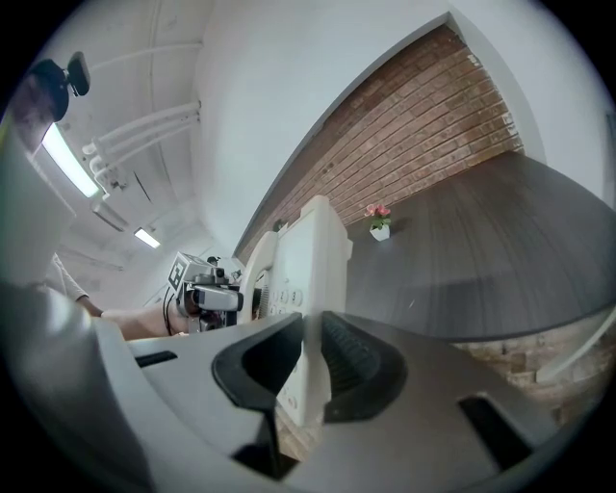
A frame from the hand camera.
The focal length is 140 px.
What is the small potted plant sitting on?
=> the dark wood-look surface
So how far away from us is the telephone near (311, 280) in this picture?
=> about 0.12 m
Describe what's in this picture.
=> A fisheye wrist view shows gripper jaws around a white telephone, with a small flower pot on a dark surface, a brick wall, and a person at the left edge.
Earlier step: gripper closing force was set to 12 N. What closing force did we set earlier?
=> The closing force was set to 12 N.
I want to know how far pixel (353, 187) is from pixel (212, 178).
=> about 2.05 m
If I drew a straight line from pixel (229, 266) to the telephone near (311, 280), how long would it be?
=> about 4.90 m
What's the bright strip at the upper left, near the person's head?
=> It's a ceiling light.
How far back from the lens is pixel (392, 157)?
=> about 0.70 m
